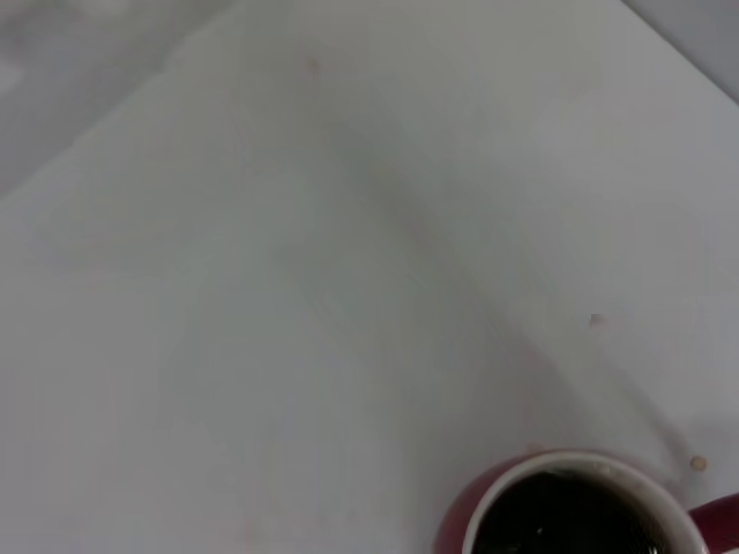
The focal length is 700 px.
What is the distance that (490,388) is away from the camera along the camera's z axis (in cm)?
32.2

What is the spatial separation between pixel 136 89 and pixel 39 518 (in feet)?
0.750

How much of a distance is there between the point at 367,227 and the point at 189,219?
9.2cm

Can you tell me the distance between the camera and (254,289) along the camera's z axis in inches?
13.56

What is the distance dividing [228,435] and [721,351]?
0.754 ft

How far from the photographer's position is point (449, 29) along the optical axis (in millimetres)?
408

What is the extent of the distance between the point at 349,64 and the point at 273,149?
70mm

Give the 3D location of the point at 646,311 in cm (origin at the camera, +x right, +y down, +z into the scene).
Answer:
(12.8, 1.5, 33.5)

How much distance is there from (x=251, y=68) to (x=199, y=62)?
30 millimetres

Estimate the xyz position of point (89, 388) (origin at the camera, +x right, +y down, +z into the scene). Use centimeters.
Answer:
(-13.3, 5.1, 32.7)

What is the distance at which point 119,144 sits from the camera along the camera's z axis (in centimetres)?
38.0

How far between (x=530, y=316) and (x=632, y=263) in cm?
5.9

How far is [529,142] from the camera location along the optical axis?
14.78 inches

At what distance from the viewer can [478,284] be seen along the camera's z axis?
34.3 cm

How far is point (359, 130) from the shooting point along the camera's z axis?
14.98 inches

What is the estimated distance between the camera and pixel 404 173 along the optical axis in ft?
1.212

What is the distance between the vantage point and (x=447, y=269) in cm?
34.6

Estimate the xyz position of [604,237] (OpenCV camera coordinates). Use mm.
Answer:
(114, -21, 352)
